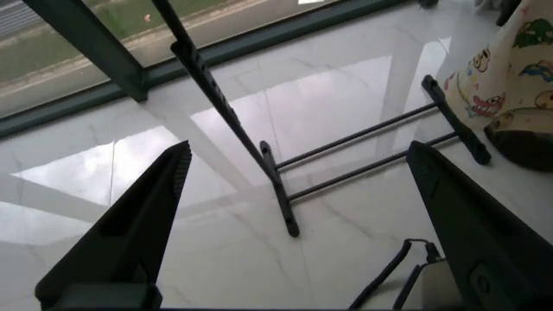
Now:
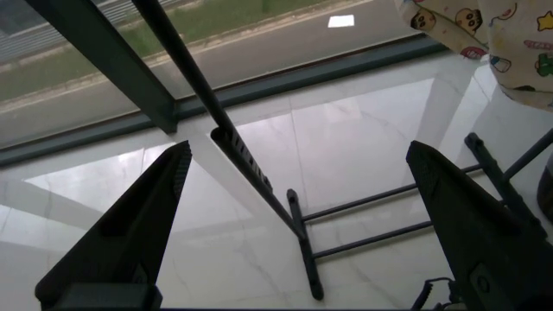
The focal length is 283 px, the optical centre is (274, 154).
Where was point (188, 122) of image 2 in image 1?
[158, 89]
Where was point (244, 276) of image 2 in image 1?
[225, 222]
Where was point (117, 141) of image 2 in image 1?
[88, 112]
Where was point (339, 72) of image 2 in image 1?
[302, 29]
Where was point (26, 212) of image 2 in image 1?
out of view
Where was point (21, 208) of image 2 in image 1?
out of view
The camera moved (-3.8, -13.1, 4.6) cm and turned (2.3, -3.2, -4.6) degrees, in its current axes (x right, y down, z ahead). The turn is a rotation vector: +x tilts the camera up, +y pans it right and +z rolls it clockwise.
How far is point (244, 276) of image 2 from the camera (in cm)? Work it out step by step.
In image 1: (225, 222)
Lens distortion: small
Corrected for the turn = (225, 222) rotated by (-2.3, 3.2, 4.6) degrees = (235, 230)
Parallax in y = 230 − 276 = -46 px
Pixels from centre = 230 − 154 = 76 px
Depth = (focal length × move down − pixels from centre × move ahead) ÷ parallax = (283 × (-13.1) − 76 × 4.6) ÷ (-46) = (-3707.3 − 349.6) ÷ (-46) = -4056.9 ÷ (-46) = 88.2 cm
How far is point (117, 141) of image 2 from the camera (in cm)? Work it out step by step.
In image 1: (88, 112)
Lens distortion: small
Corrected for the turn = (88, 112) rotated by (-2.3, 3.2, 4.6) degrees = (114, 111)
Parallax in y = 111 − 141 = -30 px
Pixels from centre = 111 − 154 = -43 px
Depth = (focal length × move down − pixels from centre × move ahead) ÷ parallax = (283 × (-13.1) − (-43) × 4.6) ÷ (-30) = (-3707.3 − (-197.8)) ÷ (-30) = -3509.5 ÷ (-30) = 117.0 cm
